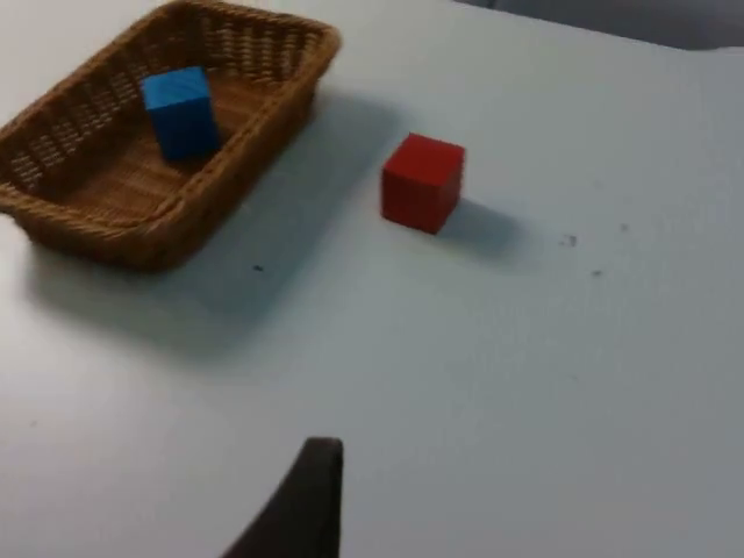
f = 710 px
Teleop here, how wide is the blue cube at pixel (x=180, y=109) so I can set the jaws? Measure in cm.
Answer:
4.9 centimeters or so.
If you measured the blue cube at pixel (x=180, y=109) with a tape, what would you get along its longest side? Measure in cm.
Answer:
Looks like 7.3 centimeters.
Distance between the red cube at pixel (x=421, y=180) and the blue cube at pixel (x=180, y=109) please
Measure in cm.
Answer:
Roughly 21.2 centimeters.
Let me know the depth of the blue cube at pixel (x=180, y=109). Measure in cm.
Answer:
About 58.0 centimeters from the camera.
